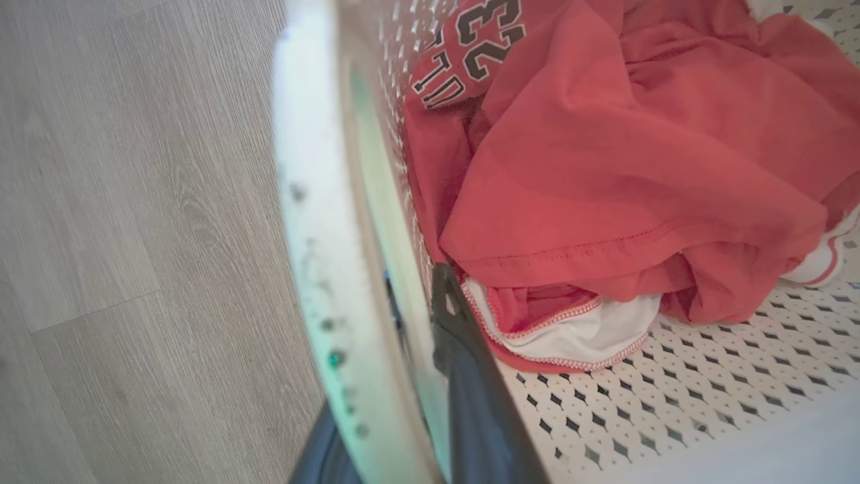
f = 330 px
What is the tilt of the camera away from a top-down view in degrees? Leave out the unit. 6
